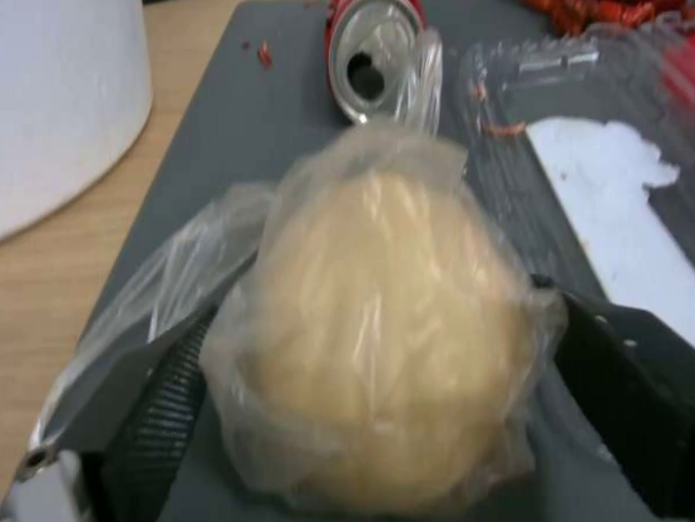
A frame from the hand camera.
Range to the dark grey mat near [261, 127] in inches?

It's roughly 9.6 inches from the lens.

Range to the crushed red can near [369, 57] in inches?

It's roughly 8.5 inches from the lens.

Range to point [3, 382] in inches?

It's roughly 5.6 inches from the lens.

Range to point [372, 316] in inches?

It's roughly 3.8 inches from the lens.

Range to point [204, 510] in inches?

It's roughly 4.5 inches from the lens.

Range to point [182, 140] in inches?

It's roughly 9.3 inches from the lens.

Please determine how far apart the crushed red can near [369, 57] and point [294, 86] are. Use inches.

Looks like 3.1 inches.

